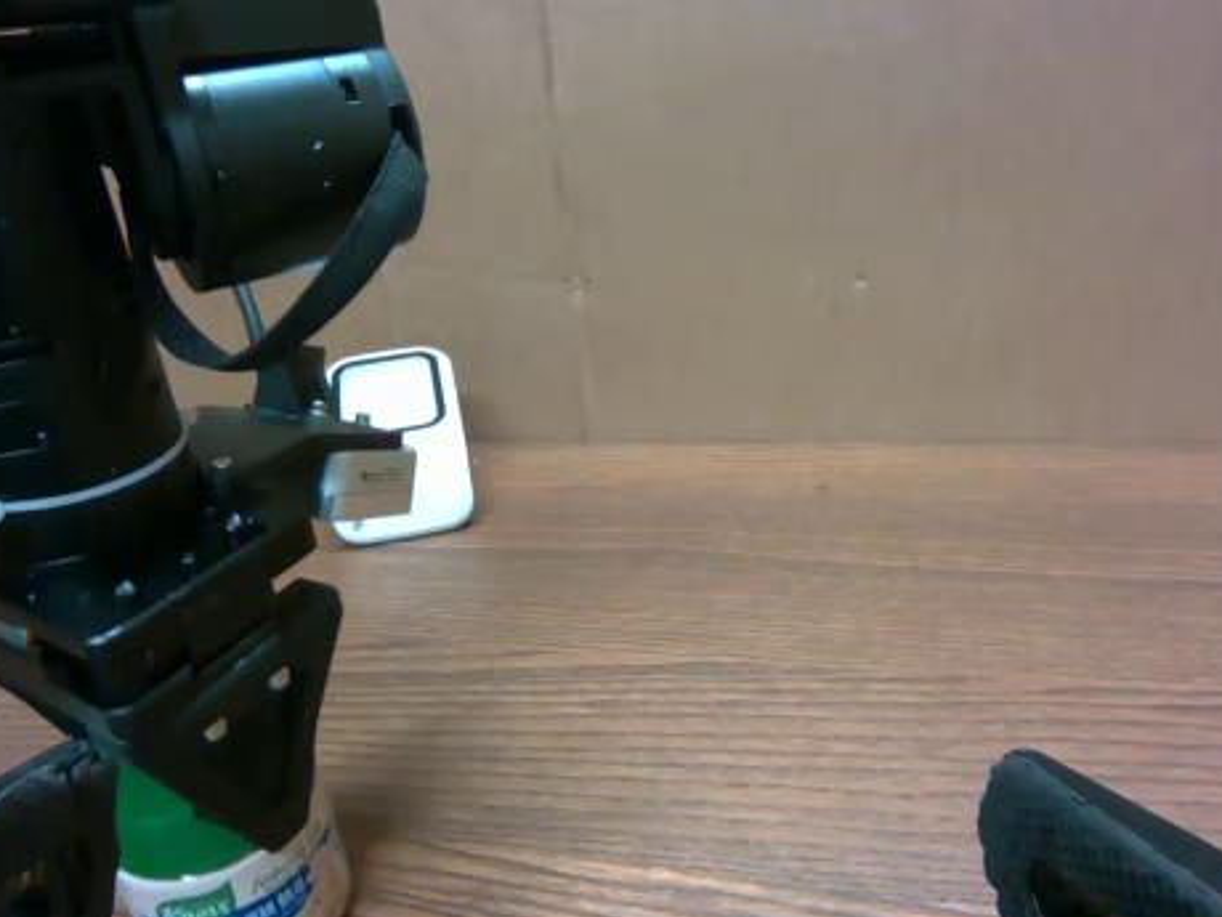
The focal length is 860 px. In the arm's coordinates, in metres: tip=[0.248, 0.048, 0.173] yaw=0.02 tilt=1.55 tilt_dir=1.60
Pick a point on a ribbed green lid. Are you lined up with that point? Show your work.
Ribbed green lid: pixel (174, 846)
Where the gripper would land if lowered straight down: below the picture
Offset right in the picture ≈ -0.120 m
Offset up in the picture ≈ 0.093 m
Picture right, in the arm's axes = (cos(yaw), sin(yaw)) = (cos(0.02), sin(0.02)) = (1.000, 0.020)
Picture up, in the arm's axes = (-sin(yaw), cos(yaw)) = (-0.020, 1.000)
Move = offset right · picture right + offset up · picture up = -0.120 · (1.000, 0.020) + 0.093 · (-0.020, 1.000) = (-0.122, 0.091) m
New position = tip + move = (0.248, 0.048) + (-0.122, 0.091) = (0.126, 0.139) m
Distance to move = √((-0.122)² + 0.091²) = 0.152 m
Lined up (within 0.02 m)? 0.152 ≥ 0.02, so no
